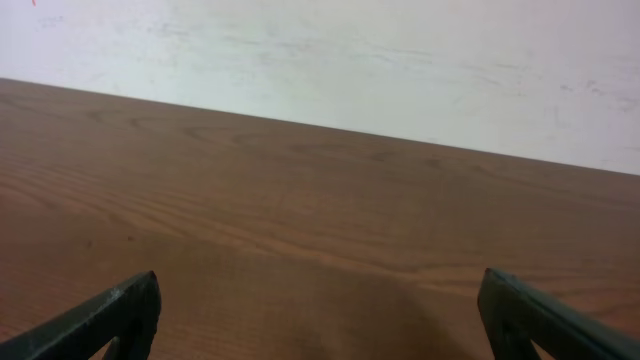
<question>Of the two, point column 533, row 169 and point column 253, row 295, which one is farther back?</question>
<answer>For point column 533, row 169 versus point column 253, row 295, the deeper object is point column 533, row 169.</answer>
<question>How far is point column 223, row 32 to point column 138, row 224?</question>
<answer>The direct distance between point column 223, row 32 and point column 138, row 224 works out to 38.0 centimetres.</answer>
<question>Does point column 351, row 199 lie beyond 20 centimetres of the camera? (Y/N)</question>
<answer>Y</answer>
